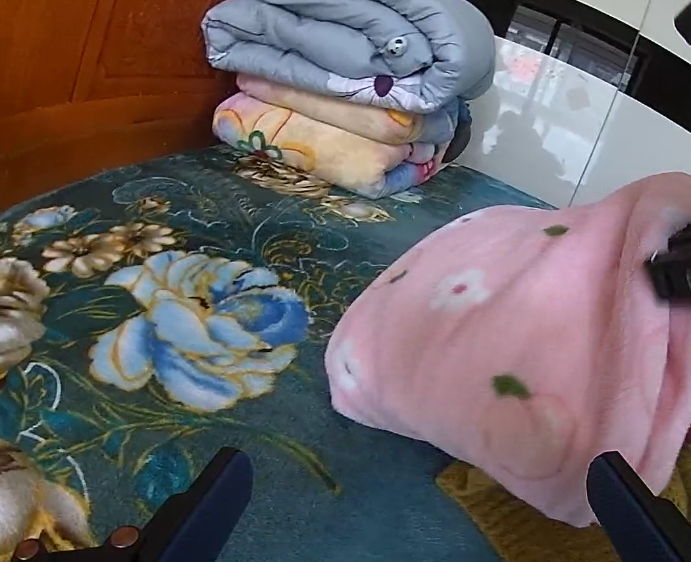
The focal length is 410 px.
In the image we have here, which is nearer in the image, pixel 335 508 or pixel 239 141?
pixel 335 508

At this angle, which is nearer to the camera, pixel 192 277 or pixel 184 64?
pixel 192 277

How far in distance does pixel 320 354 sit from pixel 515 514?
7.08 inches

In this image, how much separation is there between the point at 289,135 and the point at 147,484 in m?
0.623

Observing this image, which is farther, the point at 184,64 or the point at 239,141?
the point at 239,141

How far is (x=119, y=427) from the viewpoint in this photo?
0.201 metres

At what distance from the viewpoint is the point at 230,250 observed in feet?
1.358

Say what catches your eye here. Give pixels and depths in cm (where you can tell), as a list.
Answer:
- folded pink fleece garment [495,356]
- yellow-green knit cloth [574,561]: 15.4 cm
- wooden headboard [48,33]
- teal floral bedspread [160,297]: 31.7 cm

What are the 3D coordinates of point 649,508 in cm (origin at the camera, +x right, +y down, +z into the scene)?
(6.5, 4.9, 5.9)

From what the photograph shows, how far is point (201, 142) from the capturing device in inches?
29.13

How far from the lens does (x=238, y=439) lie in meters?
0.218

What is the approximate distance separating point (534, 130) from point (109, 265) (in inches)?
59.31

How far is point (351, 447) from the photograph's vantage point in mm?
229

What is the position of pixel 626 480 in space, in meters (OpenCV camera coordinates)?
(0.066, 0.047, 0.071)

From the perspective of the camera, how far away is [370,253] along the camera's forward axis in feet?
1.615

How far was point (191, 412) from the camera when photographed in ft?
0.744

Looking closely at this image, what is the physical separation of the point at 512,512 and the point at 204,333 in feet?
0.805

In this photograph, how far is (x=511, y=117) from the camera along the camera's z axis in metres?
1.387
